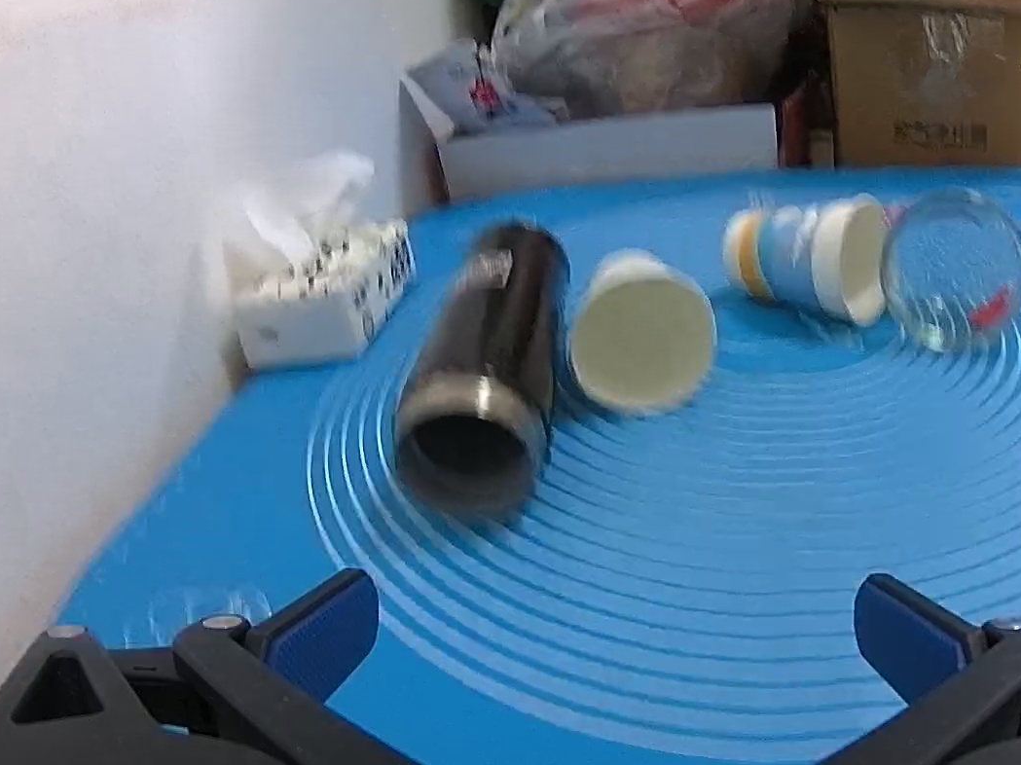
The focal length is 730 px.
If this photo were mirrored by mistake, on which side of the black flask seen at <483, 374> would the blue-and-yellow paper cup seen at <802, 259> appear, left or right?
[1] right
[2] left
-> [2] left
In pixel coordinates, is x of the black flask seen at <483, 374> minus x of the blue-and-yellow paper cup seen at <802, 259> positive or negative?
[1] negative
[2] positive
-> [1] negative
Moving the tissue box seen at <322, 301> the greatest distance sideways to touch a side border, which border, right or left, would it touch?
[1] right
[2] left
-> [1] right
Suppose a sheet of paper hides the photo's right half. Would most of the tissue box seen at <322, 301> be hidden?
[1] no
[2] yes
-> [1] no
